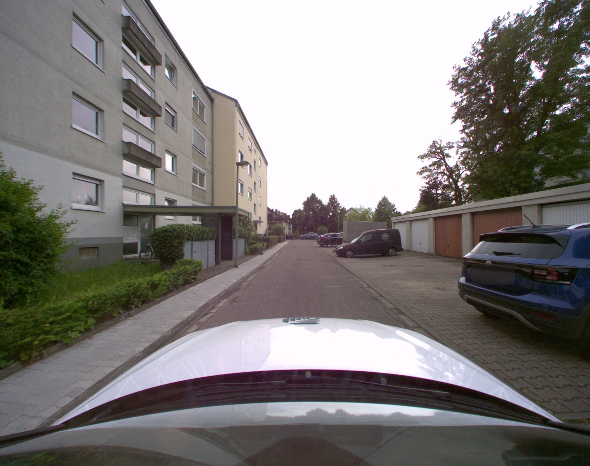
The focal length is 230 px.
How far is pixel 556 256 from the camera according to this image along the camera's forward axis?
268 centimetres

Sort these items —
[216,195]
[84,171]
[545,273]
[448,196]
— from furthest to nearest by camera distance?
[448,196] → [216,195] → [84,171] → [545,273]

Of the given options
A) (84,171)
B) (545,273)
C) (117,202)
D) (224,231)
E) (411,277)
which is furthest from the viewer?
(224,231)

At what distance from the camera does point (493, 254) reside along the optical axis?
329 centimetres

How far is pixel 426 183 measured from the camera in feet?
80.4

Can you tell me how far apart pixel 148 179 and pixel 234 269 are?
7589 millimetres

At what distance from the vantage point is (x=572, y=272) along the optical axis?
253 cm

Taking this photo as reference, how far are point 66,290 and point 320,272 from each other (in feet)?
22.1

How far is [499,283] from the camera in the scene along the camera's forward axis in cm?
314

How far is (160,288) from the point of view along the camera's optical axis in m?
4.81

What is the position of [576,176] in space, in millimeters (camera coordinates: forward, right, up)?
(19427, 24472, 4880)

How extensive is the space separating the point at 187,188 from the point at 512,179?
25.4m

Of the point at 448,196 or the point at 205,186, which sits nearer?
the point at 205,186

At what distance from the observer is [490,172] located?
741 inches

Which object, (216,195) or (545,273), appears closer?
(545,273)

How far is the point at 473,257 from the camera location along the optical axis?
3.68 meters

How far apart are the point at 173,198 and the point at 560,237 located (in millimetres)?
15771

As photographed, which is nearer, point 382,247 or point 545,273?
point 545,273

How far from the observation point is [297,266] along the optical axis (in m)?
10.1

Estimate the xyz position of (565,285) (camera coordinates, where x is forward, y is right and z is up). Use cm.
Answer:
(255, 306, -59)

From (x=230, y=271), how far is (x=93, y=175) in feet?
20.7

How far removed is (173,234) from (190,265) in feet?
4.02

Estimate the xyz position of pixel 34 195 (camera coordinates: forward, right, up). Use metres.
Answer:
(3.49, -3.95, 0.56)
